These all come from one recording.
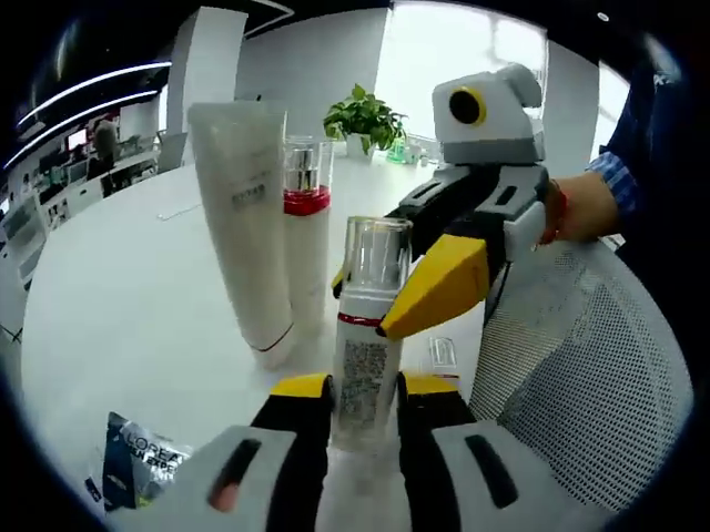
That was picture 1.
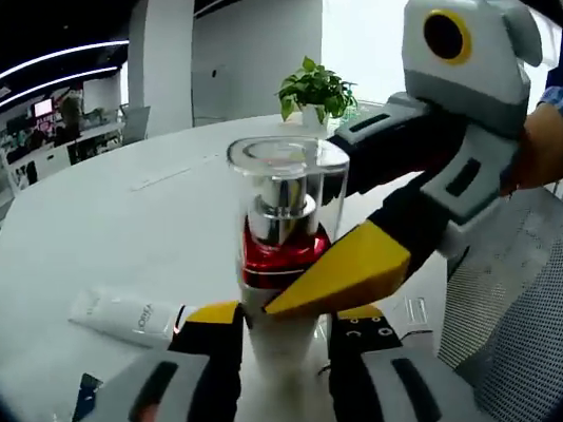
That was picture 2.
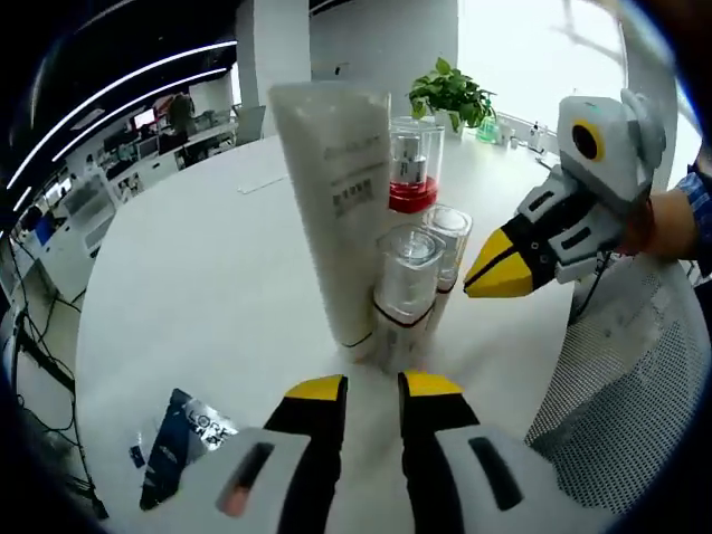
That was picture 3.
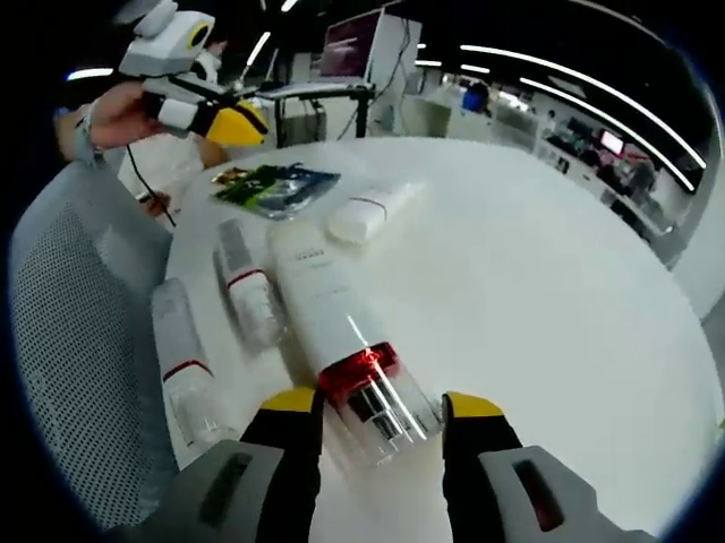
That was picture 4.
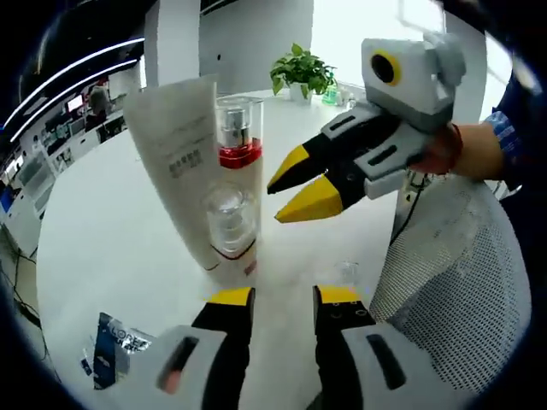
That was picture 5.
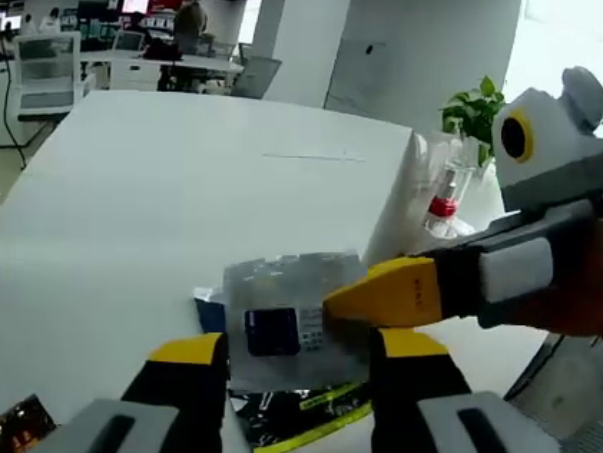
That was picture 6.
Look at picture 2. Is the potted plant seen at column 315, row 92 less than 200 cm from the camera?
yes

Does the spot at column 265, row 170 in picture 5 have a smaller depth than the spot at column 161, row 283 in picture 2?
no

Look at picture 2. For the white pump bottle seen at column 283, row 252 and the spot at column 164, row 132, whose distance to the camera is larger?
the spot at column 164, row 132

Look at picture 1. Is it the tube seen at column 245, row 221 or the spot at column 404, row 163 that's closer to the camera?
the tube seen at column 245, row 221

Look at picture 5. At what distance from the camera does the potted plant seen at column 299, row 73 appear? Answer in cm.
78.9 cm

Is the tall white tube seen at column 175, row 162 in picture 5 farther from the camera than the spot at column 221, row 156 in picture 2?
no

